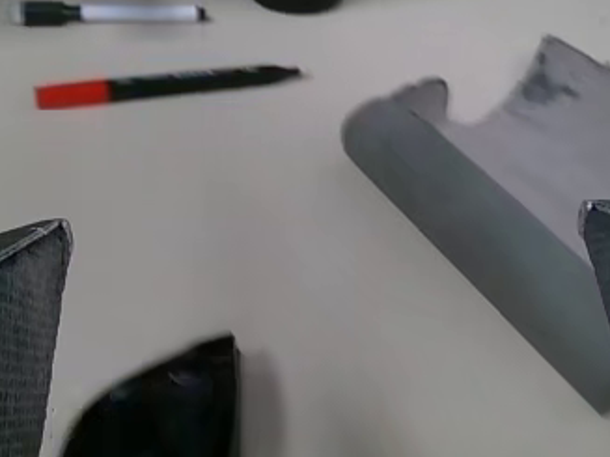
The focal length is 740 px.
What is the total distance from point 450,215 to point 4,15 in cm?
29.3

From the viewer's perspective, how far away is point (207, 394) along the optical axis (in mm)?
201

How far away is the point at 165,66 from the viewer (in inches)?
14.99

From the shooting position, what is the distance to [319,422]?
0.726 ft

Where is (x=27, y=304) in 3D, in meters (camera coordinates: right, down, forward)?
(-0.032, 0.009, 0.083)

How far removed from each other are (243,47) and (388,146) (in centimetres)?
14.2

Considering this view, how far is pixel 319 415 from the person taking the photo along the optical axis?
223 millimetres

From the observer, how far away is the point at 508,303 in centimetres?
25.6

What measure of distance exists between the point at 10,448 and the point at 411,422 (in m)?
0.165

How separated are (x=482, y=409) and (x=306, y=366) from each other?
5.5 cm

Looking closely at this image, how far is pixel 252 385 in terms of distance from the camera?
22.9 centimetres

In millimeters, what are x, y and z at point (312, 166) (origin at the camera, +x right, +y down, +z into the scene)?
(3, -27, 321)

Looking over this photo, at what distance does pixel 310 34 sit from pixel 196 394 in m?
0.273

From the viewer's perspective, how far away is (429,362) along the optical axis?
24.3 centimetres

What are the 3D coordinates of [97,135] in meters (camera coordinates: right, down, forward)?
(-0.094, -0.043, 0.328)

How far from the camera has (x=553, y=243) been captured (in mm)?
246

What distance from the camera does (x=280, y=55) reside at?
39.9 centimetres
